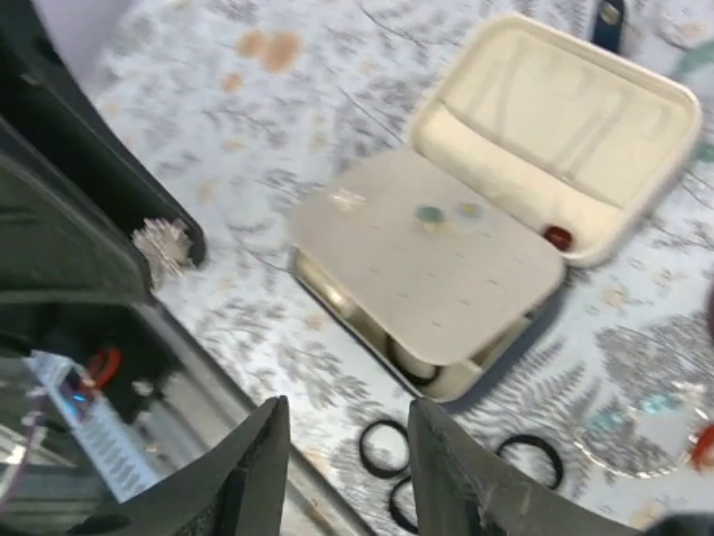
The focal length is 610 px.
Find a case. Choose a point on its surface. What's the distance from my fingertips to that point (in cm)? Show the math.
Where the fingertips would meet: at (349, 410), depth: about 14.9 cm
Case: at (542, 132), depth: about 36.5 cm
Ahead = object depth - fingertip depth = 36.5 - 14.9 = 21.6 cm
Right of the fingertips: about 11.5 cm
Down from the fingertips: about -13.9 cm
Total distance = sqrt(ahead^2 + right^2 + down^2) = sqrt(21.6^2 + 11.5^2 + (-13.9)^2) = 28.1 cm
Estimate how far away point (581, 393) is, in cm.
33.8
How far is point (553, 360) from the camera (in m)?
0.350
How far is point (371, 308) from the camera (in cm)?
33.2
